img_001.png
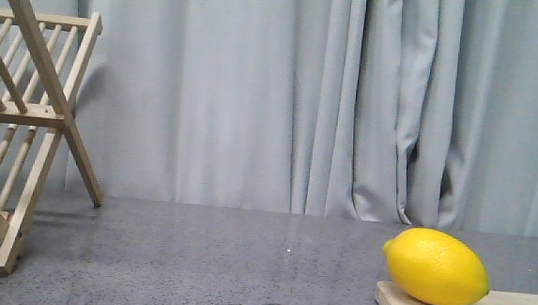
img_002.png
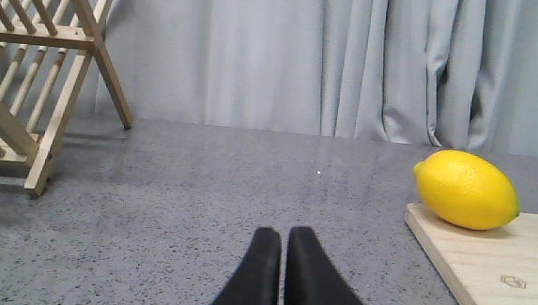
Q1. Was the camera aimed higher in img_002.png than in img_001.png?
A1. no

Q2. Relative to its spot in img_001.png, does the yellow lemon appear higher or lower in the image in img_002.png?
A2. higher

